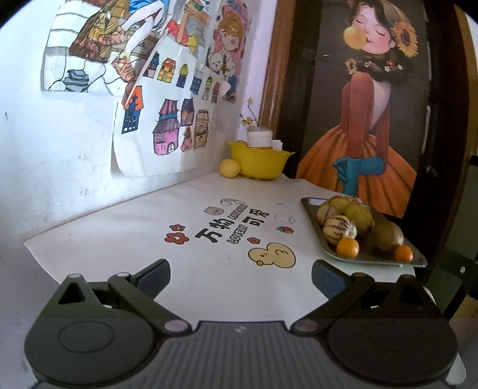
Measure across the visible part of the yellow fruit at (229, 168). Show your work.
Physical span ≈ 6.0 cm
Edges: (220, 164), (238, 173)
Apparent span = √((238 − 220)² + (173 − 164)²) = 20 px
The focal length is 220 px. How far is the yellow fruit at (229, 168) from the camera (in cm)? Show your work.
Distance from the camera = focal length × physical span / apparent span = 220 × 6.0 / 20 = 66.0 cm
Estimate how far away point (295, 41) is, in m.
0.813
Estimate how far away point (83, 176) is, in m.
0.251
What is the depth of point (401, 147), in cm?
80.5
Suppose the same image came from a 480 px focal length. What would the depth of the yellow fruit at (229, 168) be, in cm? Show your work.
Distance from the camera = focal length × physical span / apparent span = 480 × 6.0 / 20 = 144.0 cm
